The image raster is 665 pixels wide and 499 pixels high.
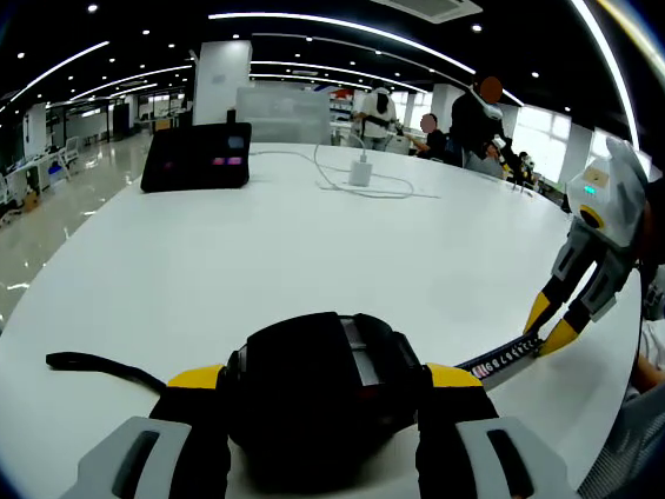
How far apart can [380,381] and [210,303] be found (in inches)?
6.95

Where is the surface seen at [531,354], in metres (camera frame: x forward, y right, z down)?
(0.173, 0.200, 0.104)

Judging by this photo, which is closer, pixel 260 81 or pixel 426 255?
pixel 426 255

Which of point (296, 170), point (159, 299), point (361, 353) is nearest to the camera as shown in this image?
point (361, 353)

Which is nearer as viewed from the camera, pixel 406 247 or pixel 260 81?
pixel 406 247

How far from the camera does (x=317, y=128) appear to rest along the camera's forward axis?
1.096 m

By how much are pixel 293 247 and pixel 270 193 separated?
0.190m

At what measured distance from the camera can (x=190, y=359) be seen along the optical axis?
146 millimetres

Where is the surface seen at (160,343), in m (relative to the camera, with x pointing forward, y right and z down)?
(0.149, -0.133, 0.072)

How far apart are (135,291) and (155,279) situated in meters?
0.026

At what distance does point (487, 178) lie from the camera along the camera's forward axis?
1206mm

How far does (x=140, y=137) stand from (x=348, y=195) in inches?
217.77

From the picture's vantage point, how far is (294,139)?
1.069 meters

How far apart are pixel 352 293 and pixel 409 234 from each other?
17.5cm

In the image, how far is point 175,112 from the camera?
361.1 cm

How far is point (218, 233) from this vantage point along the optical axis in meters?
0.298

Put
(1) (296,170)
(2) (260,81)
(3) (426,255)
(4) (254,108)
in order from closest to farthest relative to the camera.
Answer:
(3) (426,255) → (1) (296,170) → (4) (254,108) → (2) (260,81)

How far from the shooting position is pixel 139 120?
11.551 ft

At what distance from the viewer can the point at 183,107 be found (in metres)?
3.629

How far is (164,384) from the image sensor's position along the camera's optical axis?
0.116 m

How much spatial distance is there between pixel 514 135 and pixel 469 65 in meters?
2.124

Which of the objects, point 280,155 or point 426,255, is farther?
point 280,155

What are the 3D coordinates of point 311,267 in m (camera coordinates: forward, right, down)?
(0.263, -0.023, 0.019)
